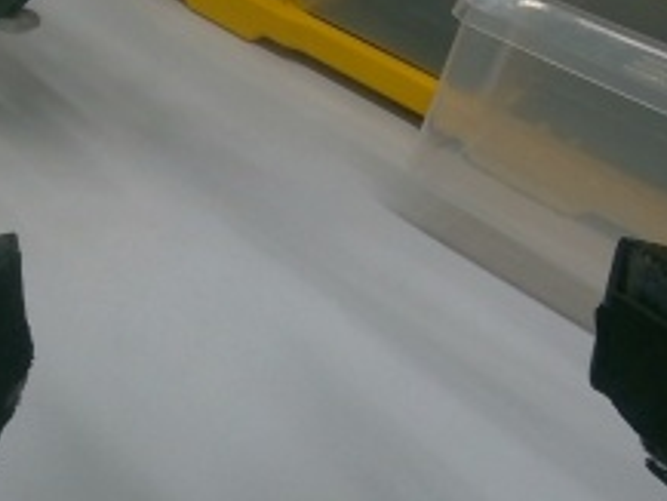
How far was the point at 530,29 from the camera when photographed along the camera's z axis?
203 millimetres

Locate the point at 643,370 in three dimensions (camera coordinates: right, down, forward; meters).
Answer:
(0.038, 0.015, 0.089)

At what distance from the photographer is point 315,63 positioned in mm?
369

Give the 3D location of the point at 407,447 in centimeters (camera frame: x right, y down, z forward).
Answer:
(2.0, 5.6, 19.6)

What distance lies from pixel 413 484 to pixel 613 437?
0.072 metres

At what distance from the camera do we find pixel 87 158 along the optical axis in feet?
0.838

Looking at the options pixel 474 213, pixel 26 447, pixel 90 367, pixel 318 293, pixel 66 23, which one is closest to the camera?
pixel 26 447

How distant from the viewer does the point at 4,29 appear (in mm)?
209

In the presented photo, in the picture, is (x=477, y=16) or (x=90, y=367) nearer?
(x=90, y=367)

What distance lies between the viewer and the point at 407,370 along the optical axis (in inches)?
8.58

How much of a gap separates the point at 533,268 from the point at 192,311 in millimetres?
128

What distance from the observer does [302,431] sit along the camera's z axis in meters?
0.190

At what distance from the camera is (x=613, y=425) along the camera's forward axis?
22.4cm

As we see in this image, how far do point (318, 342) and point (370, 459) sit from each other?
0.042 m

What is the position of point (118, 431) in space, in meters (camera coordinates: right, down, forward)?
(-0.057, 0.048, 0.173)

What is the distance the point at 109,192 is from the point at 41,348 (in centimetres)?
7.8

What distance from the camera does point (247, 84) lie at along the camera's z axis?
33.3 cm

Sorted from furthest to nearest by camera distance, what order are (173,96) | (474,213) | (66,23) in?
(66,23)
(173,96)
(474,213)

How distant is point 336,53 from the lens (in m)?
0.344

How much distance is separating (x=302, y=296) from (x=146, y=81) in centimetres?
14.9

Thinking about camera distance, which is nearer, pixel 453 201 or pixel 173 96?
pixel 453 201

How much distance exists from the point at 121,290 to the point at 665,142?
0.556 ft
